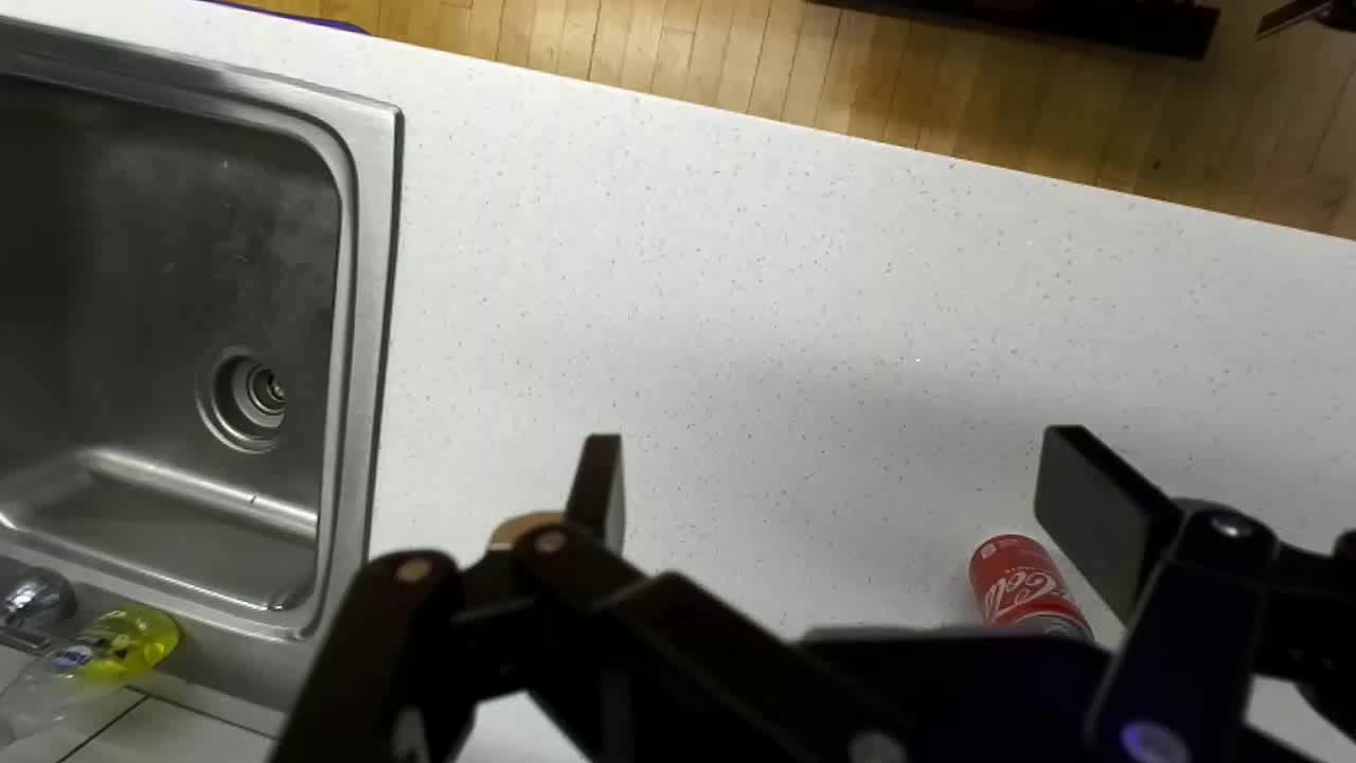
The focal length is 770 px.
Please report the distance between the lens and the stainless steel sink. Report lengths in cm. Around 76.1 centimeters.
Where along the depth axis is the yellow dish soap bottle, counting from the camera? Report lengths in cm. Around 67.0 centimeters.
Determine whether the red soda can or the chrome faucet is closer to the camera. The red soda can.
